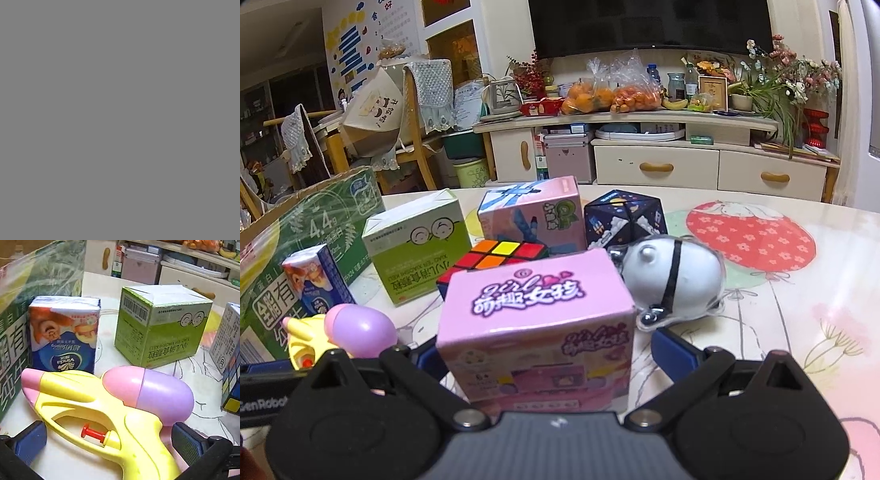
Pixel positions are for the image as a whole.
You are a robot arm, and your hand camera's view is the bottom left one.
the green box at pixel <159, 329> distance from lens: 21.0 centimeters
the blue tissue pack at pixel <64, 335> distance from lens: 17.1 centimeters
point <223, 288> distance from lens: 116.6 centimeters
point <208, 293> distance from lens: 120.6 centimeters
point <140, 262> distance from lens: 122.8 centimeters
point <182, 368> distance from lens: 24.2 centimeters
